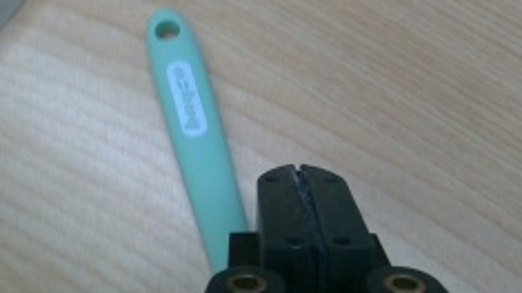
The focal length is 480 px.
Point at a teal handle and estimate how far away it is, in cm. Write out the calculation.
Position in the image: (176, 65)
Edge pixels: (174, 145), (223, 131)
Size in the image = √((223 - 174)² + (145 - 131)²) = 51 px
True size ≈ 1.4 cm
Depth = focal length × true size / size in the image = 480 × 1.4 / 51 = 13.2 cm
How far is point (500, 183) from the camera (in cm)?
13.3
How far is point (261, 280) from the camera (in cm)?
7.2
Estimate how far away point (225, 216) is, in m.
0.125
